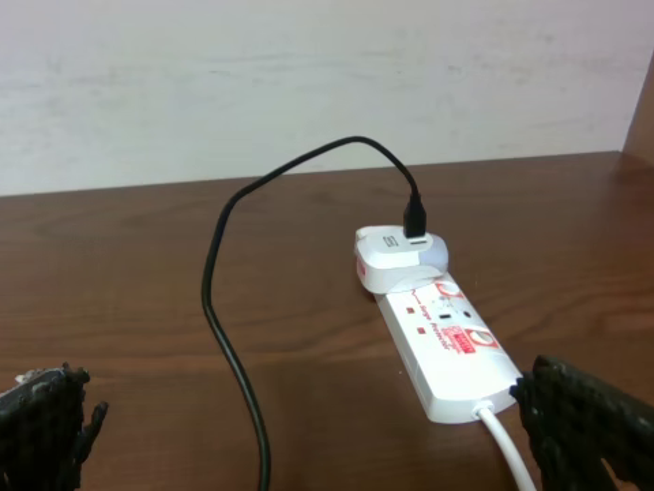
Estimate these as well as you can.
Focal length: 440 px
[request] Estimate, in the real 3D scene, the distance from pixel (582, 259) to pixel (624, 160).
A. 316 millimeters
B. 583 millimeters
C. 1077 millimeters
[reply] A
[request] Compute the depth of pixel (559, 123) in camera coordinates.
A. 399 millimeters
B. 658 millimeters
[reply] B
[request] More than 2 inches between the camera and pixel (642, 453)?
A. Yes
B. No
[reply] A
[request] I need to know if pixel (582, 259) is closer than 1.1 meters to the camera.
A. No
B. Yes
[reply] B
